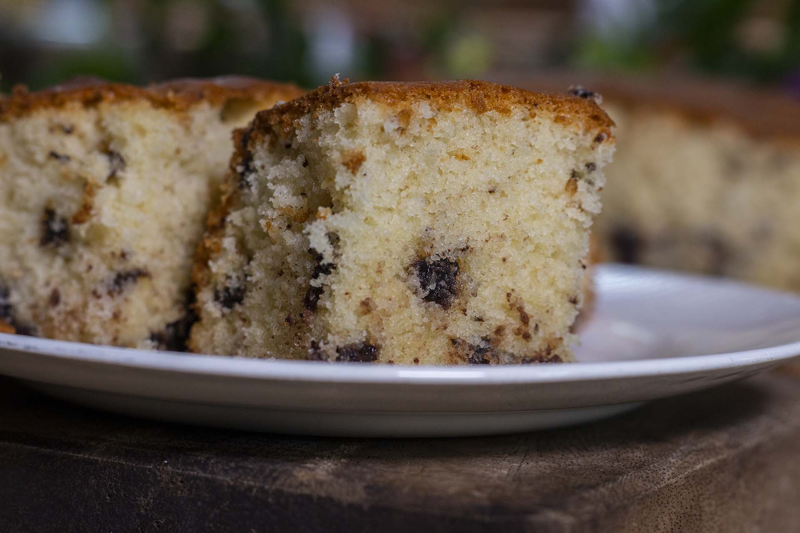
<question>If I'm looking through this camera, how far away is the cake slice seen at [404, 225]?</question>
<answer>about 8.2 inches</answer>
